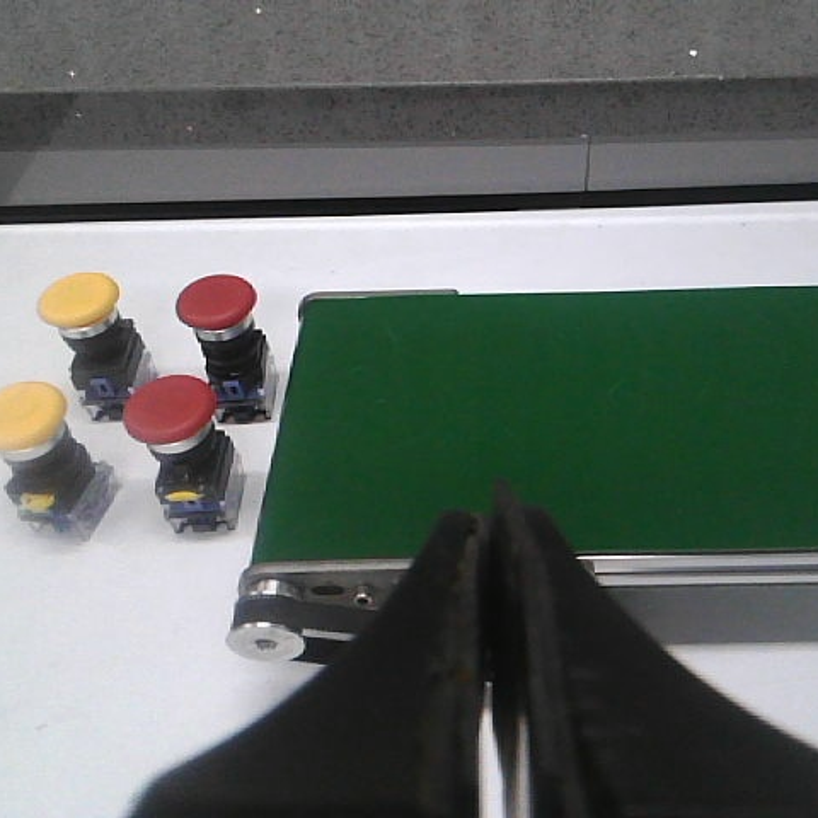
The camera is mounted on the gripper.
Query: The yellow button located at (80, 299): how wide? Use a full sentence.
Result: The width across the yellow button located at (80, 299) works out to 0.036 meters.
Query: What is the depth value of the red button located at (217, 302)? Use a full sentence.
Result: Seen from the camera, the red button located at (217, 302) lies at a depth of 0.409 meters.
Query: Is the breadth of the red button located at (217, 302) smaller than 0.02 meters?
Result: no
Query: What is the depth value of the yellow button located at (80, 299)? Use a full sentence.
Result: Relative to the camera, the yellow button located at (80, 299) sits at a depth of 0.413 meters.
